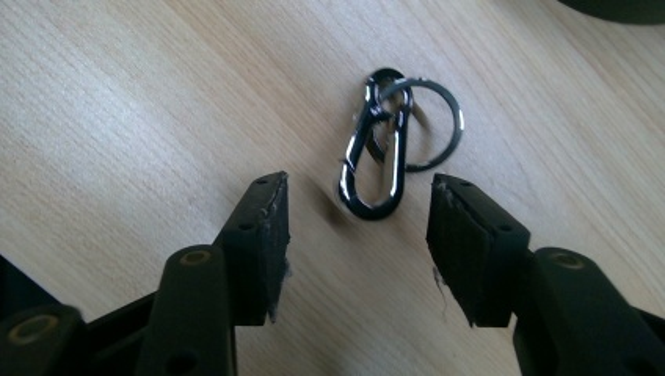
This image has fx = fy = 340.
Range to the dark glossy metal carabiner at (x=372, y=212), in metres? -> Looks like 0.109 metres.
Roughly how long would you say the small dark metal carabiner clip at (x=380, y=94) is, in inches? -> Best guess, 1.9 inches.
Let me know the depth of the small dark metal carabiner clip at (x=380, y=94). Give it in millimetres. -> Its depth is about 108 millimetres.
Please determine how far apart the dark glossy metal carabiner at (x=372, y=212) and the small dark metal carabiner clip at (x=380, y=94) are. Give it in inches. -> 1.5 inches or so.
